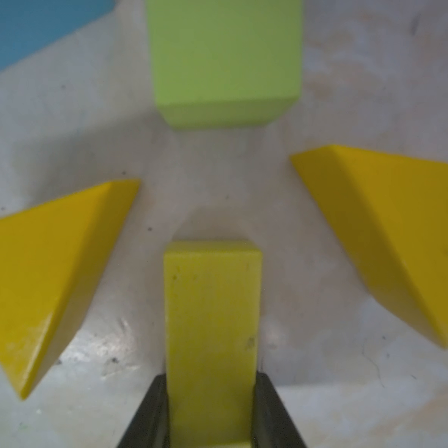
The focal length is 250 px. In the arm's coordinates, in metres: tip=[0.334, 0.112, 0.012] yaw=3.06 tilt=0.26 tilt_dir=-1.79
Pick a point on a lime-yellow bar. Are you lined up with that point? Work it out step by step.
Lime-yellow bar: at (211, 308)
Going straight down, the gripper lands at: (214, 380)
Gap right in the image ≈ -0.002 m
Gap up in the image ≈ 0.035 m
Image right, in the arm's axes = (cos(yaw), sin(yaw)) = (cos(3.06), sin(3.06)) = (-0.997, 0.082)
Image up, in the arm's axes = (-sin(yaw), cos(yaw)) = (-0.082, -0.997)
Move = gap right × image right + gap up × image up = -0.002 × (-0.997, 0.082) + 0.035 × (-0.082, -0.997) = (-0.001, -0.035) m
Target = tip + move = (0.334, 0.112) + (-0.001, -0.035) = (0.333, 0.077) m
Distance to move = √((-0.001)² + (-0.035)²) = 0.035 m
Lined up (within 0.02 m)? 0.035 ≥ 0.02, so no
